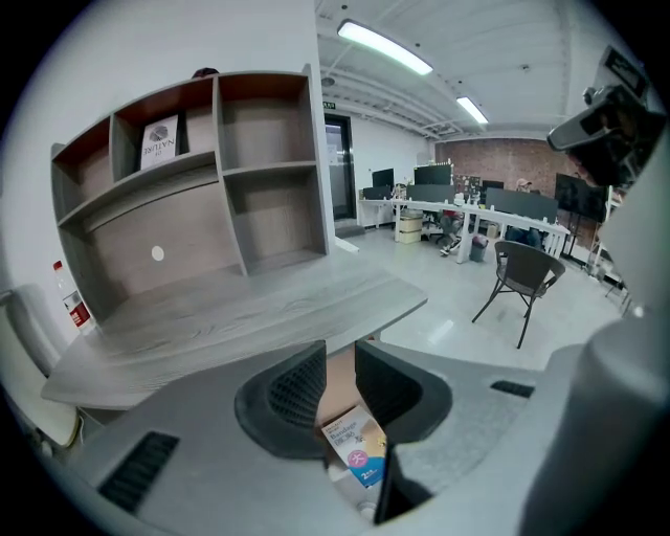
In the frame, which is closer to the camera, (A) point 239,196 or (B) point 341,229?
(A) point 239,196

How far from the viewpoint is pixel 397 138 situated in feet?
10.878

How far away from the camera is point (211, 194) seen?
1.243 ft

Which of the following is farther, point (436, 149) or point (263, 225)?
point (436, 149)

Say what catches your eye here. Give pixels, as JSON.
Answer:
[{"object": "box", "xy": [356, 454]}]

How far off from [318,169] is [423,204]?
7.375ft

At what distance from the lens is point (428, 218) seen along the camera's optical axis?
11.863 feet

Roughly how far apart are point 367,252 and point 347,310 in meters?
2.288

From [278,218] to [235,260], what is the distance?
209mm

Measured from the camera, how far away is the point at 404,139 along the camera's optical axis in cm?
341.1

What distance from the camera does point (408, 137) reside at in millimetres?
3439

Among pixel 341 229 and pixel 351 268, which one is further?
pixel 341 229

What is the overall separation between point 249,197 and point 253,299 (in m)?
0.339

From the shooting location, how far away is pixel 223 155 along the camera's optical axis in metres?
0.319

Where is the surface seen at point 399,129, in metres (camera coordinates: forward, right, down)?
(3.240, 1.628, -3.628)

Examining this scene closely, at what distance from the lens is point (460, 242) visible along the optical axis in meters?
2.085

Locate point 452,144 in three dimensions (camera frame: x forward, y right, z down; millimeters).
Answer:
(3313, 3365, -3549)

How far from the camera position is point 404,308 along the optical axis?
0.251 m
